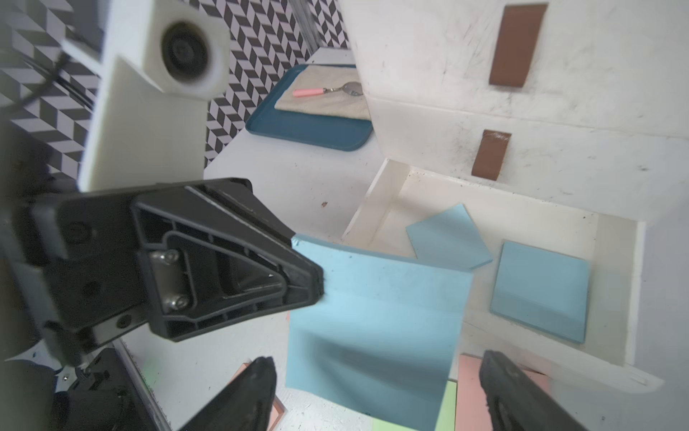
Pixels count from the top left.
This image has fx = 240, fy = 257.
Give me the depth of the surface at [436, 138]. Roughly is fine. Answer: 8 in.
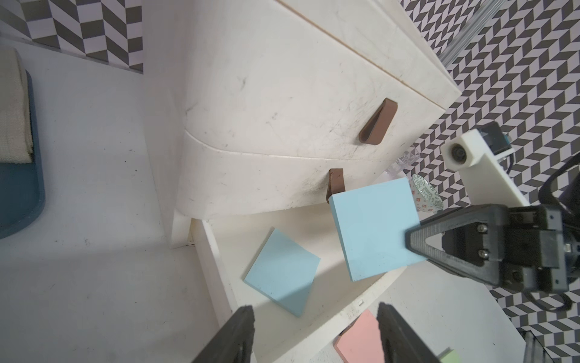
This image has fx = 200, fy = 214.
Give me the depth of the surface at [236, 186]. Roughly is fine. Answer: 6 in.
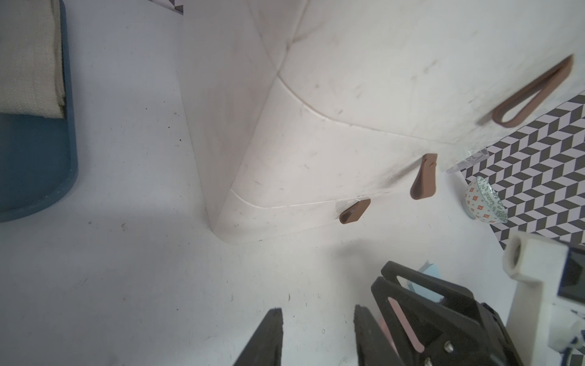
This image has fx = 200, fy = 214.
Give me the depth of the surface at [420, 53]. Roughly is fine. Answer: 3 in.
